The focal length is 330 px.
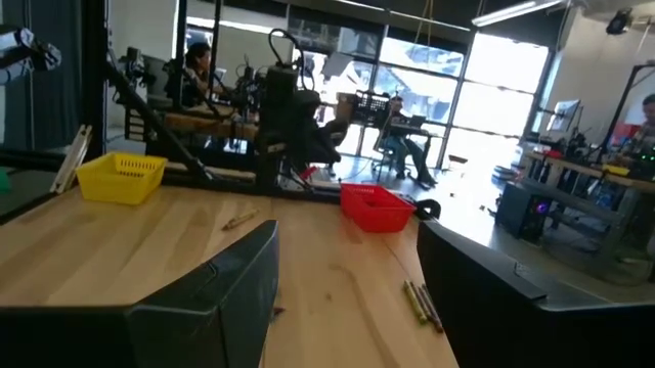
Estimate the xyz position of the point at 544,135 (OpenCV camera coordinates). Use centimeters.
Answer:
(271.5, -60.1, 405.7)

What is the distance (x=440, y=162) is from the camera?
4.464m

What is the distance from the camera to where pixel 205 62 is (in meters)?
2.808

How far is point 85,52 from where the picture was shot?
622mm

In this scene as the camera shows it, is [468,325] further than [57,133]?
No

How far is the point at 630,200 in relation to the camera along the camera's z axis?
289.0 centimetres

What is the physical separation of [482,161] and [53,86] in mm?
4873

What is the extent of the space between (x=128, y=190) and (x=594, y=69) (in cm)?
499.4

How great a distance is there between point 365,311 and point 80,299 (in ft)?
1.046

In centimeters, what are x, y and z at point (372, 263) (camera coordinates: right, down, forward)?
(7.6, 12.8, 53.7)

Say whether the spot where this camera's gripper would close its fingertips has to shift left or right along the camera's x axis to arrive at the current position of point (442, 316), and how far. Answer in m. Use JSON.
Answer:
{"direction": "right", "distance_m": 0.021}

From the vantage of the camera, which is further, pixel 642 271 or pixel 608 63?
pixel 608 63

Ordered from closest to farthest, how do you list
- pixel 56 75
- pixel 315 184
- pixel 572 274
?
pixel 315 184 → pixel 572 274 → pixel 56 75

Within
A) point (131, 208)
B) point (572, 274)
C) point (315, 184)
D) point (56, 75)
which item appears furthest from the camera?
point (56, 75)

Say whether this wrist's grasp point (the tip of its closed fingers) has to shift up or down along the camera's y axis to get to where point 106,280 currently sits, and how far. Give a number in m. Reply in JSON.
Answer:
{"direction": "down", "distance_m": 0.094}

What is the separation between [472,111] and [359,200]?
14.001ft

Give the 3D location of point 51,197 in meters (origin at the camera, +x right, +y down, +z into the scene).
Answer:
(-0.471, 0.024, 0.565)

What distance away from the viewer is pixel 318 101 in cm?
58.4

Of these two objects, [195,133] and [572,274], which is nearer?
[195,133]

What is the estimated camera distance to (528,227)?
11.078 feet

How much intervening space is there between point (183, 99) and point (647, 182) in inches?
134.71

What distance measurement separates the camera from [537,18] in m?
4.111

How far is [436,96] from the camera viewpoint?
4.350 metres

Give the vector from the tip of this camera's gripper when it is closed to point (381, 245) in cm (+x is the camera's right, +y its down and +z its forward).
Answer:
(9.2, 9.5, 50.0)

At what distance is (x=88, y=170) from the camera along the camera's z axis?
22.26 inches

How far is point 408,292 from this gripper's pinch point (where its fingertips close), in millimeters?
394

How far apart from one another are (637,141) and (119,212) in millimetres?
4367
